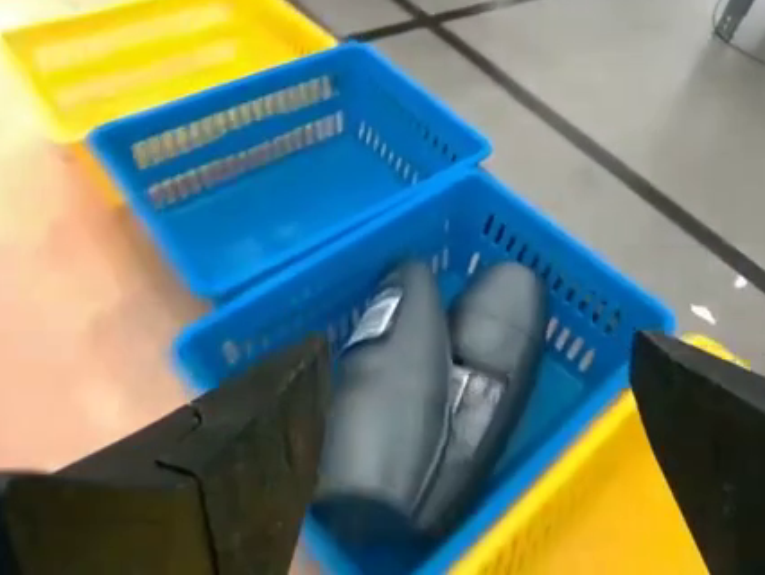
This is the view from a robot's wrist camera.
Is the yellow bin seen at (119, 60) less than 60 centimetres away from the gripper tips or not? Answer: Yes
Along the approach axis only, how far from the fingertips to the blue bin seen at (254, 168)? Give it in cm. A rough figure will do. Write numbers in words. Answer: Twenty-two centimetres
To center the gripper on the blue bin seen at (254, 168), go left or right? Answer: Left
